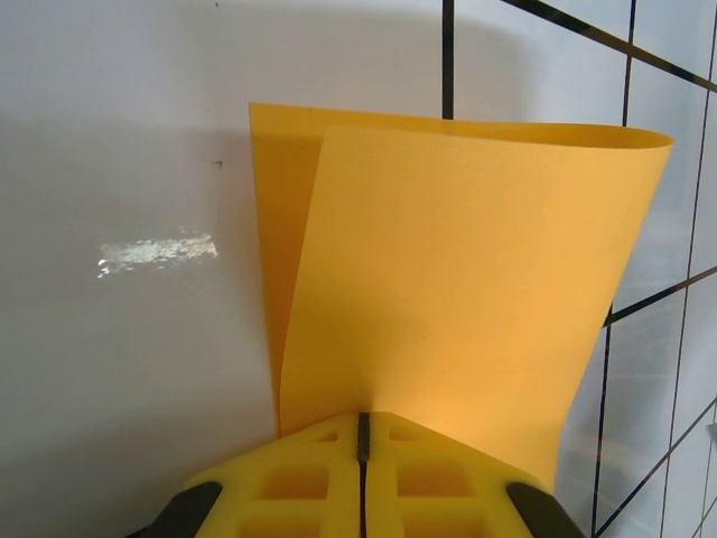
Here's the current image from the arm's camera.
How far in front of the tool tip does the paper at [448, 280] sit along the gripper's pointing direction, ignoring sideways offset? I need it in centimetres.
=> 1.3 centimeters
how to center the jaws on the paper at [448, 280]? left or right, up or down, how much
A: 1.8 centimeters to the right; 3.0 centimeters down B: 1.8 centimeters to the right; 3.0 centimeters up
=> B
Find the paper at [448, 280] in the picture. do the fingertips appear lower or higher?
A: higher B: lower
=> B
